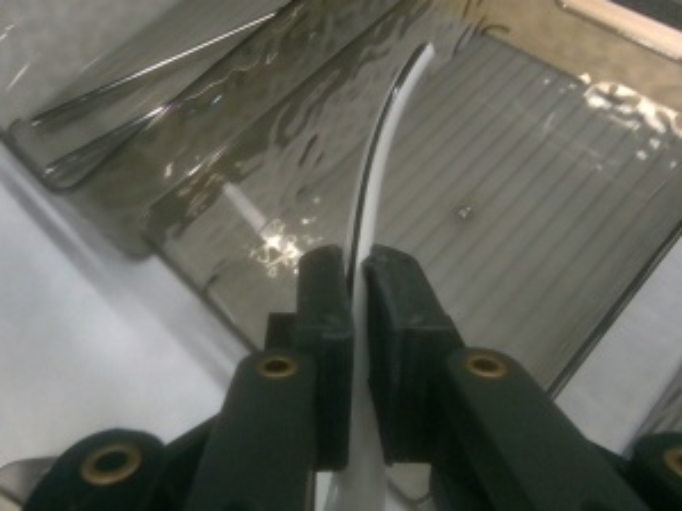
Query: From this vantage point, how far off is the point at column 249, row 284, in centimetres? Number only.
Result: 25.9
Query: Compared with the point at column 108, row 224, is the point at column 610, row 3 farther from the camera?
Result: Yes.
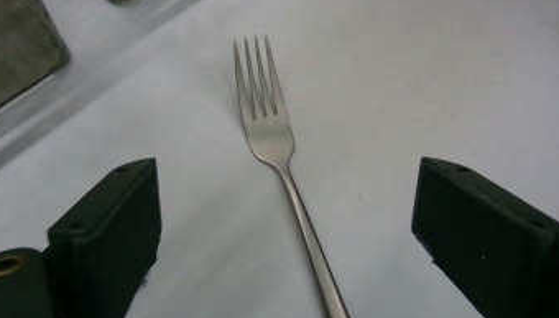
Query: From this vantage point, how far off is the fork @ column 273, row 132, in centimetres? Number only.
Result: 18.4
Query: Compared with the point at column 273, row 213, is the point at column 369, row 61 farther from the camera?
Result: Yes.
